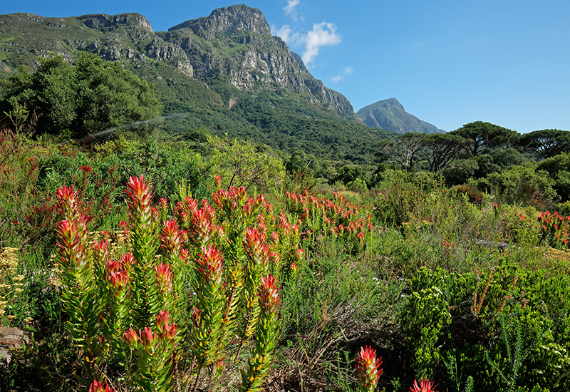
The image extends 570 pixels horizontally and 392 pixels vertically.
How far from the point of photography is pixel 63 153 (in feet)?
16.9

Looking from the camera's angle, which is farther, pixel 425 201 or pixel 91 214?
pixel 425 201

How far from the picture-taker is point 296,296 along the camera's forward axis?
5.56ft

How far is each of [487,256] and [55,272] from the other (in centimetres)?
411

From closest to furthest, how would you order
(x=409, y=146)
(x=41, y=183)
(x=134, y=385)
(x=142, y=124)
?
(x=134, y=385)
(x=41, y=183)
(x=142, y=124)
(x=409, y=146)

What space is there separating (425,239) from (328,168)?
33101 mm

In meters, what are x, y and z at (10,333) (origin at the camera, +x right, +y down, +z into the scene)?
(-1.81, 0.90, 1.56)

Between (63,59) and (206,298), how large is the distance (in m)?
18.0

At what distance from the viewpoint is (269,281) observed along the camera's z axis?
845mm

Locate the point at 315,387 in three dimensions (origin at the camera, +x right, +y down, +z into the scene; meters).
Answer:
(0.18, 1.11, 1.38)

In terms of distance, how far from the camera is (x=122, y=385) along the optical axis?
1102 millimetres

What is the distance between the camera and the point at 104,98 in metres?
12.4

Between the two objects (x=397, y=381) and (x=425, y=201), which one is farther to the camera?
(x=425, y=201)

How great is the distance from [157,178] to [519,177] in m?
14.4

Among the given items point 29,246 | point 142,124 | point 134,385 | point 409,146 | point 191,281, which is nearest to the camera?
point 134,385

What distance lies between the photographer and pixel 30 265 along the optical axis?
82.2 inches

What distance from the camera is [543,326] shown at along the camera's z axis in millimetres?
1303

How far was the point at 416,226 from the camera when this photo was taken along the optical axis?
347 cm

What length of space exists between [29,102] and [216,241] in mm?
15760

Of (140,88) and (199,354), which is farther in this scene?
(140,88)

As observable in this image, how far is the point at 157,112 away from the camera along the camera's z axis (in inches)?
651

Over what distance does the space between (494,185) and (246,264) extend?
13484mm

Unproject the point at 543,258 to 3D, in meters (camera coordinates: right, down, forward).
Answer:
(2.93, 0.71, 2.68)
